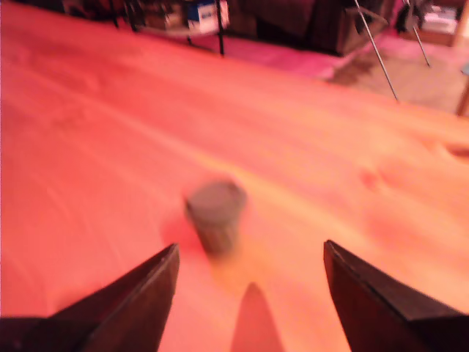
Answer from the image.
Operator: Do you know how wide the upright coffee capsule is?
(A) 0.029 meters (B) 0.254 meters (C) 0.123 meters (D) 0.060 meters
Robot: (A)
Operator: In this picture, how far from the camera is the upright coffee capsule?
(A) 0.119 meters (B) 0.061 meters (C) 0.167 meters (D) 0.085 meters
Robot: (C)
